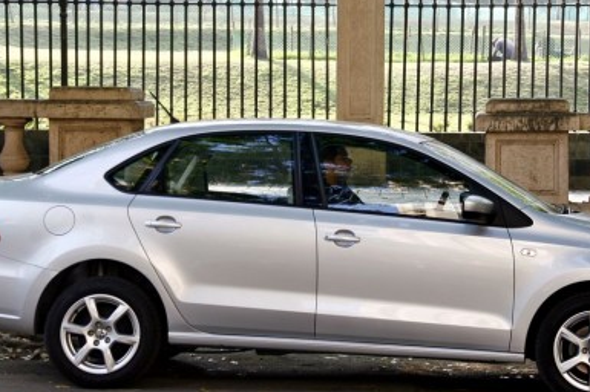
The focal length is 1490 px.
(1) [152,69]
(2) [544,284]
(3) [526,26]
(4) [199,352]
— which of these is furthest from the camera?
(3) [526,26]

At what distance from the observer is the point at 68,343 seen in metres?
8.35

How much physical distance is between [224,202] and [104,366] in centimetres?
113

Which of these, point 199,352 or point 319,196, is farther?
point 199,352

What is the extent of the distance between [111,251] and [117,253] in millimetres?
35

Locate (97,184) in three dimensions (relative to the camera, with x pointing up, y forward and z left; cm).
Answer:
(7, 848, 112)

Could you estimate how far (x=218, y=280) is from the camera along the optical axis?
829cm

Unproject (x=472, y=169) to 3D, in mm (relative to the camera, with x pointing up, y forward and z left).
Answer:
(154, 8498, -1020)

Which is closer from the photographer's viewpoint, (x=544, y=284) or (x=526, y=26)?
(x=544, y=284)

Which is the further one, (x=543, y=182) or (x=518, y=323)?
(x=543, y=182)

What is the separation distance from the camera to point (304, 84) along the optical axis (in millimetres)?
33950

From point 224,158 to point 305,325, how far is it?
1.07 meters

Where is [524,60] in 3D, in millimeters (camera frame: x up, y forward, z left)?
(3696, 40278, -6263)

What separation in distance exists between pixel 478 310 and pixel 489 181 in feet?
2.49

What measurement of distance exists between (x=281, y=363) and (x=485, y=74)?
2645 cm

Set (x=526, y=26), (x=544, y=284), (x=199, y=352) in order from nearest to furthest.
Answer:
(x=544, y=284) < (x=199, y=352) < (x=526, y=26)

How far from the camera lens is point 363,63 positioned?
1397 centimetres

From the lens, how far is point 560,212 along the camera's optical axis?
341 inches

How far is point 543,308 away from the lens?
816 centimetres

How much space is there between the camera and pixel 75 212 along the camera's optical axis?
8.40m

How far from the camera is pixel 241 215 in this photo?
8300 millimetres

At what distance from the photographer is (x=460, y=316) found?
8.14 m

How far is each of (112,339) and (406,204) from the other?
71.1 inches
